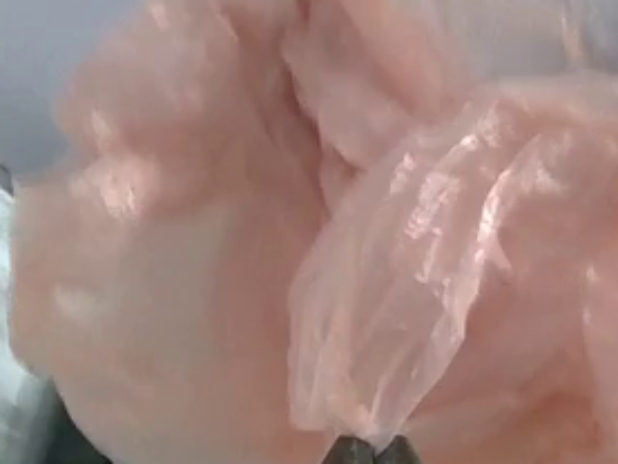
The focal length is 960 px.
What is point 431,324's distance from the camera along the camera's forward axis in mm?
153

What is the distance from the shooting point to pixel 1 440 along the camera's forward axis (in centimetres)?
57.7

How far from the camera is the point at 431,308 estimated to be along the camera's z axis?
0.504ft

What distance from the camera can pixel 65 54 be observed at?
2.443 ft

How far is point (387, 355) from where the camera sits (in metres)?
0.154
